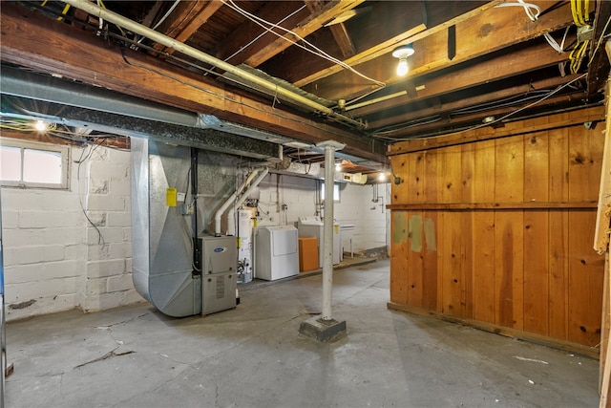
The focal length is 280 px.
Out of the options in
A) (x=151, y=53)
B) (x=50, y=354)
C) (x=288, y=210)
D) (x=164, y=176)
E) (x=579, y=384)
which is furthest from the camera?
(x=288, y=210)

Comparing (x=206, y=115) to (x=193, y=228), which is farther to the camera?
(x=193, y=228)

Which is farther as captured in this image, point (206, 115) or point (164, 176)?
point (164, 176)

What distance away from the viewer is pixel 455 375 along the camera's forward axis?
2.03 metres

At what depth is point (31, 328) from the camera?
9.20ft

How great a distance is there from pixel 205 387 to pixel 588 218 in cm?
322

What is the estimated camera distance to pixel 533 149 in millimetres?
2582

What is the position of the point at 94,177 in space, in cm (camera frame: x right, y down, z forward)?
(-250, -32, 335)

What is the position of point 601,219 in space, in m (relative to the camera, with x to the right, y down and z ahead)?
(1.66, 0.09, 1.58)

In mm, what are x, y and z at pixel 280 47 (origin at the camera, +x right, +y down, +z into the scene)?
(-140, -865, 1566)

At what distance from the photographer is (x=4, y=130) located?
2.90 meters

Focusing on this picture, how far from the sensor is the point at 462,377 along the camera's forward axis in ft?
6.59

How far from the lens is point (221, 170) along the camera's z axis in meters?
3.56

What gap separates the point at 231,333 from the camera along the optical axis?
8.98 feet

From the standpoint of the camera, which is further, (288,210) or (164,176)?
(288,210)

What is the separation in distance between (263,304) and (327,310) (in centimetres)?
116

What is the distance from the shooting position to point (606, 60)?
156cm

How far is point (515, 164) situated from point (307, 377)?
103 inches

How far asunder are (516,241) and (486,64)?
1.69m

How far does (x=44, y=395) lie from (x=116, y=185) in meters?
2.34

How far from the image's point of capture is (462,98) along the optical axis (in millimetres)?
2400

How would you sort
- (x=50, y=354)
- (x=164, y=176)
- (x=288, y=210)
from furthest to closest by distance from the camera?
(x=288, y=210)
(x=164, y=176)
(x=50, y=354)

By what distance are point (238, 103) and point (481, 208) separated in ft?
8.24
